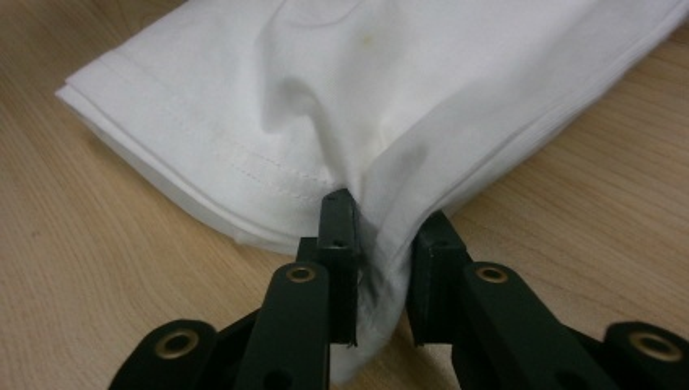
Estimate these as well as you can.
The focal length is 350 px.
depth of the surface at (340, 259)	3 in
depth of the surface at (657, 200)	5 in
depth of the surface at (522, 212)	5 in
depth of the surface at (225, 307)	4 in
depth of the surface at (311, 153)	4 in
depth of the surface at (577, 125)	5 in
